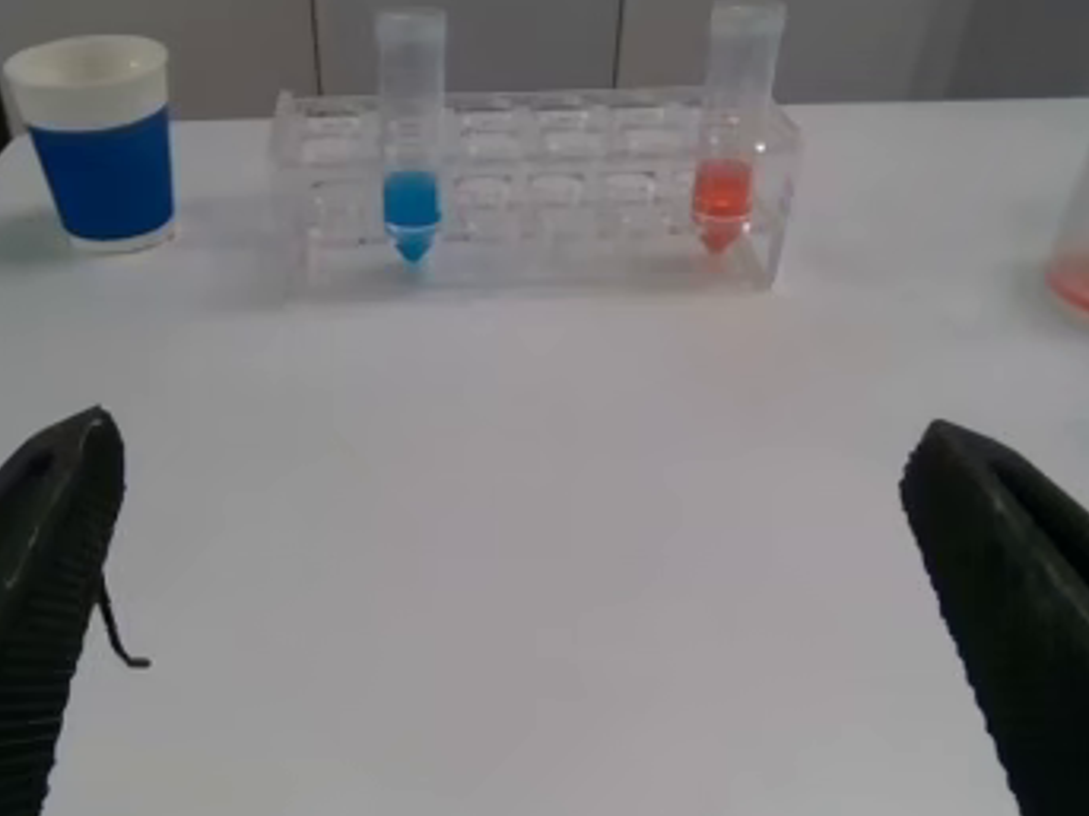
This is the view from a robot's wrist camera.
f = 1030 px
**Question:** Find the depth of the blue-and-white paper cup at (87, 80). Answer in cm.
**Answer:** About 47.4 centimeters.

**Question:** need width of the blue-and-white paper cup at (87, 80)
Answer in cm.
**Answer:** Approximately 6.2 centimeters.

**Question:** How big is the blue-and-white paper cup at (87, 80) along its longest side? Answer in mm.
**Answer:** Probably 106 millimeters.

